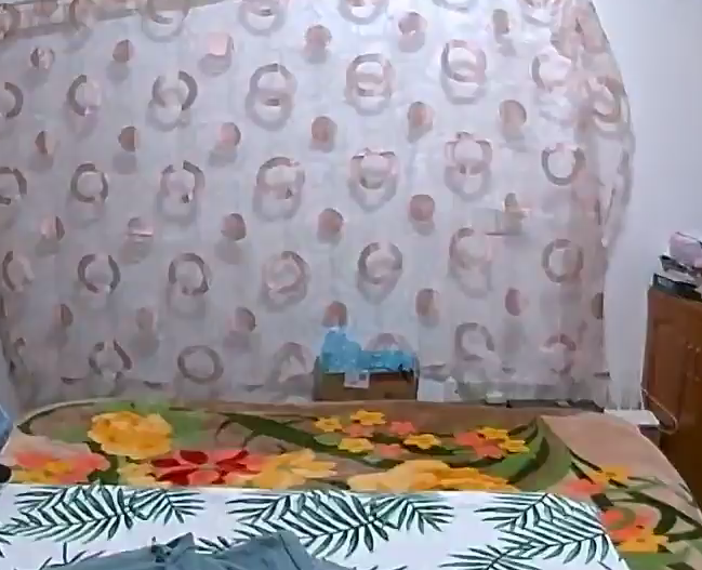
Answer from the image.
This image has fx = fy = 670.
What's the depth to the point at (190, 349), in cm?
230.3 centimetres
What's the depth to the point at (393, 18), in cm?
219.7 centimetres
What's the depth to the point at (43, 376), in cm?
232.8 centimetres
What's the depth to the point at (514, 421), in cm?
145.6 centimetres
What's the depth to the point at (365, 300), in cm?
227.8 centimetres
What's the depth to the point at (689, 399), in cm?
191.1 centimetres
